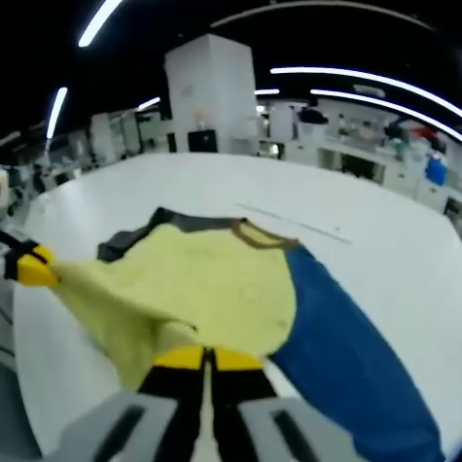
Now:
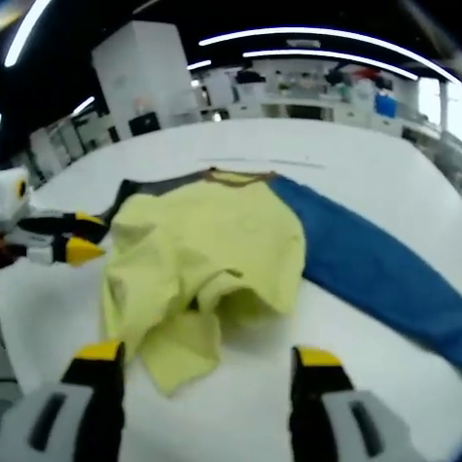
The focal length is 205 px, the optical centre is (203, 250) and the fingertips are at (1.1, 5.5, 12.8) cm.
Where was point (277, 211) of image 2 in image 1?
[280, 287]
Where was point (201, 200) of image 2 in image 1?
[217, 252]
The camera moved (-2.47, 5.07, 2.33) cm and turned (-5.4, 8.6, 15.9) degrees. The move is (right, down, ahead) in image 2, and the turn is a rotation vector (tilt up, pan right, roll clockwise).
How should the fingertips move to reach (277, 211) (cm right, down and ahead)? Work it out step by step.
In image 1: (280, 287)
Lens distortion: too large to triangulate
Estimated depth ~ 25.1 cm
Right of the camera ~ 9.7 cm
Down from the camera ~ -5.0 cm
From the fingertips = (right, down, depth) - fingertips = (9.7, -5.0, 25.1) - (1.1, 5.5, 12.8) = (8.6, -10.5, 12.3) cm
Between the fingers? no
